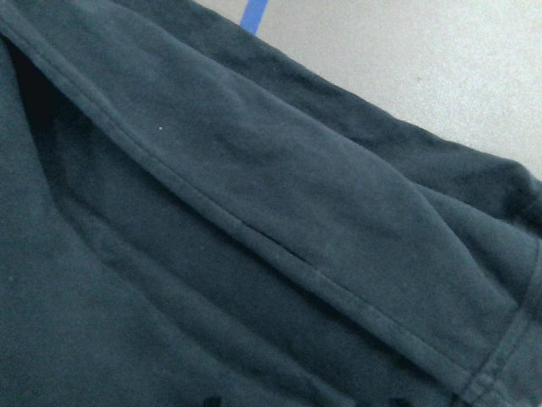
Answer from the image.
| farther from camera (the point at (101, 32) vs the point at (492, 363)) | The point at (101, 32). |
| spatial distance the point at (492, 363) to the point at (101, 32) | 22 cm. |
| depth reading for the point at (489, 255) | 16 cm. |
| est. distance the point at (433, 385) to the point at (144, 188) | 15 cm. |
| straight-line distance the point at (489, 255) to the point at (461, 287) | 2 cm. |
